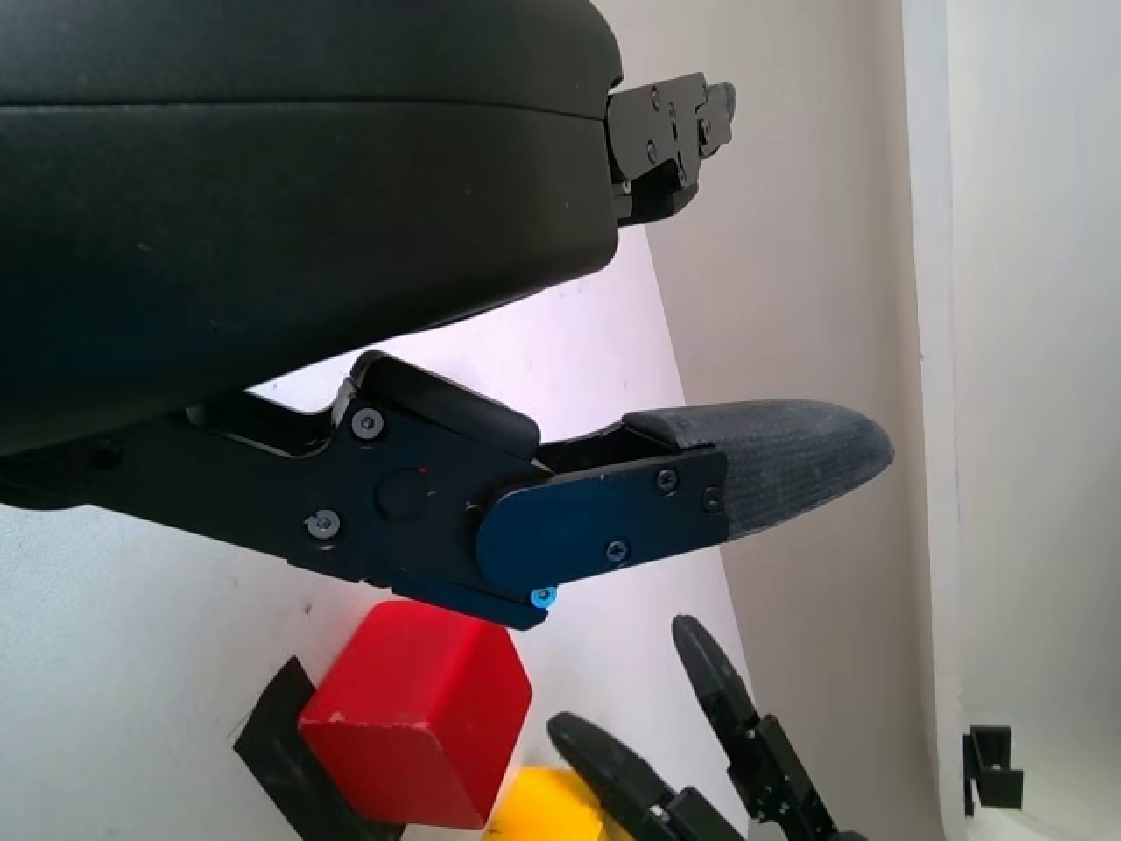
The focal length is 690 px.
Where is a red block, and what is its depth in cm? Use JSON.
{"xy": [414, 717], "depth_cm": 16.9}
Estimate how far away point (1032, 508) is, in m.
0.57
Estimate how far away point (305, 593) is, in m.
0.20
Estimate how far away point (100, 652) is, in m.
0.14
